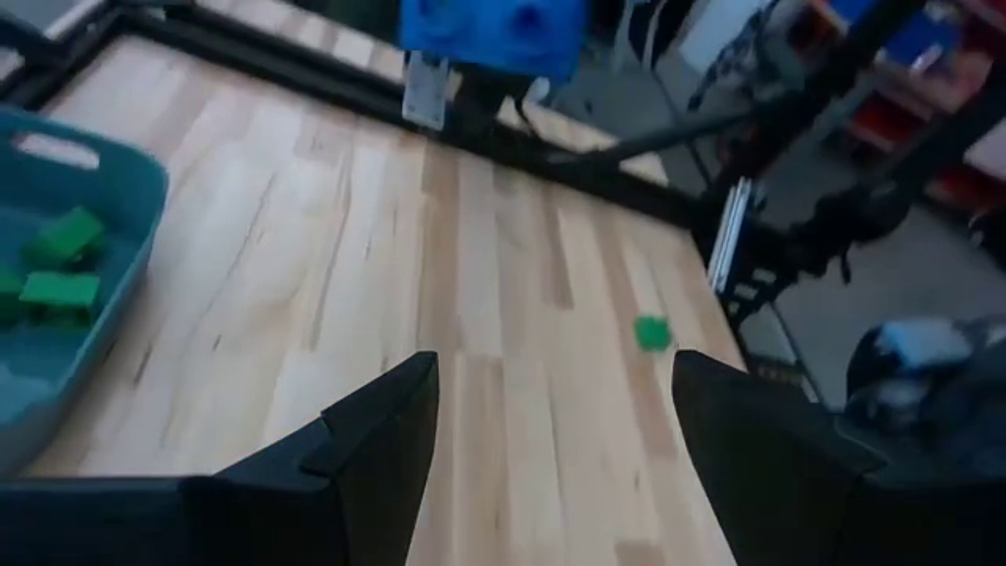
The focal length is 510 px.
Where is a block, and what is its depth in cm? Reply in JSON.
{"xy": [68, 241], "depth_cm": 31.9}
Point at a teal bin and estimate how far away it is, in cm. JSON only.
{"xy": [113, 183], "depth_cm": 33.7}
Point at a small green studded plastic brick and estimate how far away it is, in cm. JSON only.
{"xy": [654, 338], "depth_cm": 54.8}
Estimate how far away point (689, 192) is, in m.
0.755
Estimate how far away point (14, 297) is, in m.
0.288
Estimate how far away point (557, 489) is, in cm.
39.6
